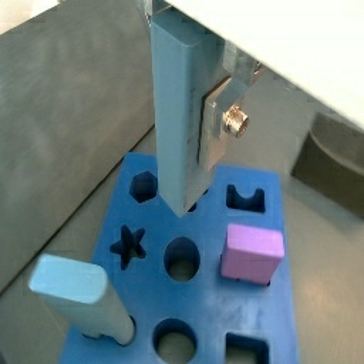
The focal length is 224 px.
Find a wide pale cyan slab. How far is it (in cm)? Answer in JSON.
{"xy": [78, 292], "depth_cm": 14.4}
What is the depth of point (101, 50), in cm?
38.4
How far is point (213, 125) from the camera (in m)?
0.122
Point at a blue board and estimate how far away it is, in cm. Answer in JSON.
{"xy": [150, 292], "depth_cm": 24.2}
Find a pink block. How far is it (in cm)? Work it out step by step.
Pixel: (253, 253)
Edges: (223, 249), (280, 259)
Span in the image = √((280 - 223)² + (259 - 249)²) = 58 px
Physical span ≈ 5.3 cm
Distance = focal length · physical span / span in the image = 224 · 5.3 / 58 = 20.5 cm
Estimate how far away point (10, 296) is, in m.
0.294
